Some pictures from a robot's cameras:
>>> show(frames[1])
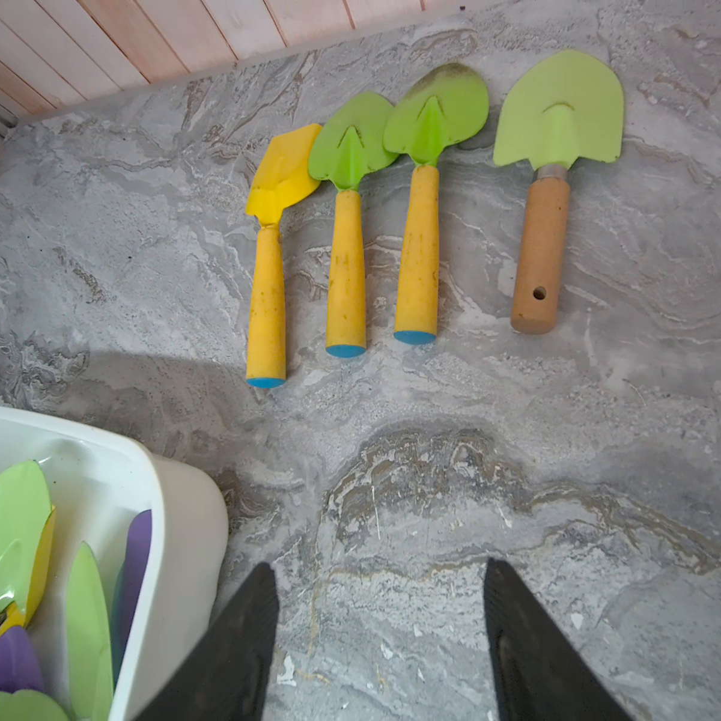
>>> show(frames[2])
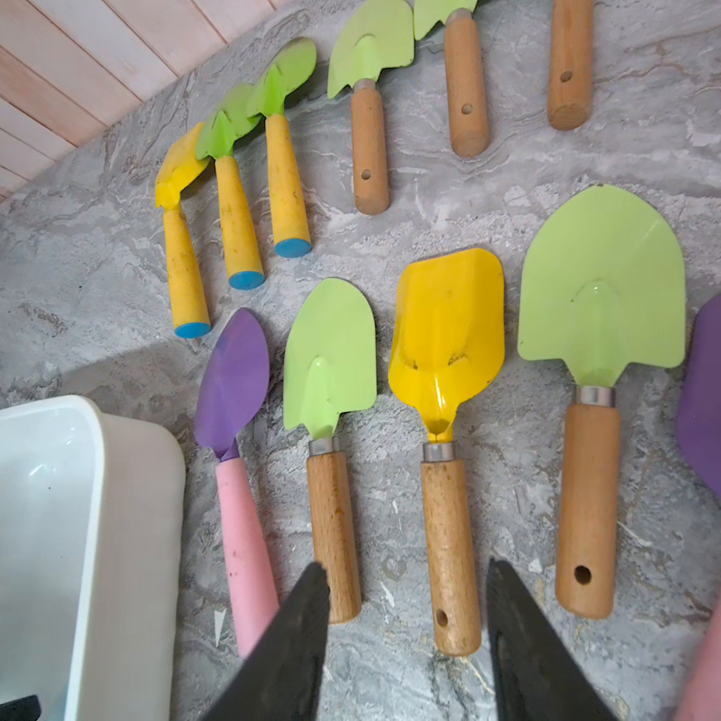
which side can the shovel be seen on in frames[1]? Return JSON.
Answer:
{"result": "right"}
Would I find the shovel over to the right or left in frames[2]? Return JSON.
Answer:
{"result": "right"}
